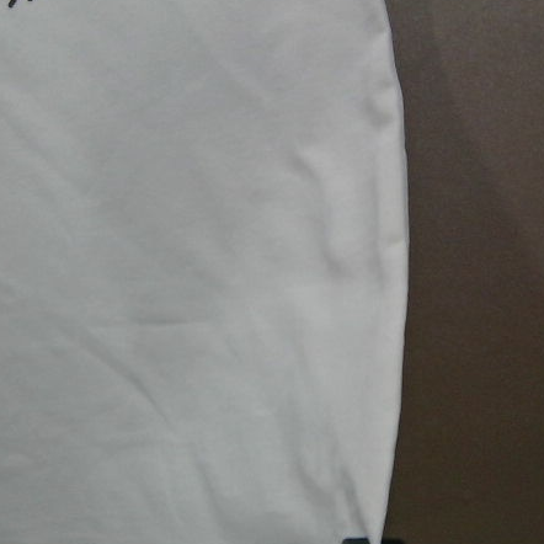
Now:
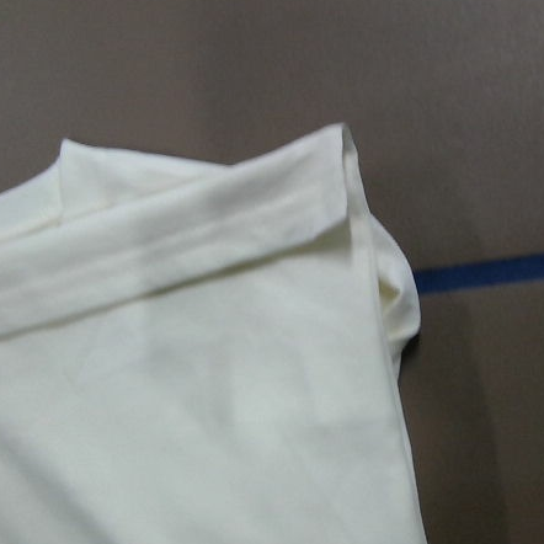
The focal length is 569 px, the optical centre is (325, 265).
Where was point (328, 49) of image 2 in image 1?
out of view
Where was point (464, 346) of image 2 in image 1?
out of view
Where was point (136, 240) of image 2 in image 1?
out of view
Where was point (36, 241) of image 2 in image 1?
out of view
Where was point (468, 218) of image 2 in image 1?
out of view
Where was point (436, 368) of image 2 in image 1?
out of view
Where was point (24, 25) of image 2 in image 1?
out of view
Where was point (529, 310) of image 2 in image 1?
out of view
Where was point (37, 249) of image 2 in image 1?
out of view
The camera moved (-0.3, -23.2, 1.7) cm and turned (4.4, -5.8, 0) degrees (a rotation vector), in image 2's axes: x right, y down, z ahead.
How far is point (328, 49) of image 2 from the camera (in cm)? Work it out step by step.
In image 1: out of view, so can't triangulate
Estimated depth ≈ 24.4 cm
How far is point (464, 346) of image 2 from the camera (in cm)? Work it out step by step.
In image 1: out of view, so can't triangulate
Estimated depth ≈ 21.8 cm
